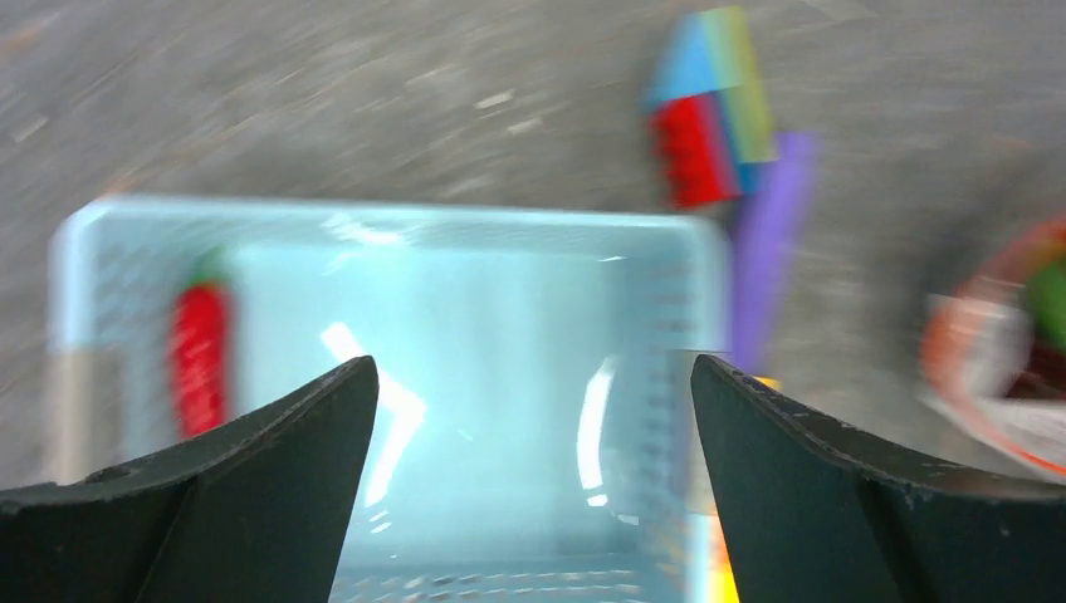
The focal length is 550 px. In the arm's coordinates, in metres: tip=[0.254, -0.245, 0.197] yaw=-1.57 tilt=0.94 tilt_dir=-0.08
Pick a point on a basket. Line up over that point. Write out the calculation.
Basket: pixel (519, 310)
Where the gripper would land: (505, 349)
Error right in the picture ≈ 0.009 m
Error up in the picture ≈ 0.024 m
Picture right, in the arm's axes = (cos(yaw), sin(yaw)) = (cos(-1.57), sin(-1.57)) = (0.001, -1.000)
Picture up, in the arm's axes = (-sin(yaw), cos(yaw)) = (1.000, 0.001)
Move = error right × picture right + error up × picture up = 0.009 × (0.001, -1.000) + 0.024 × (1.000, 0.001) = (0.024, -0.009) m
Goal = tip + move = (0.254, -0.245) + (0.024, -0.009) = (0.278, -0.254) m
Length of the move = √(0.024² + (-0.009)²) = 0.026 m
Lined up before the move (within 0.02 m)? 0.026 ≥ 0.02, so no
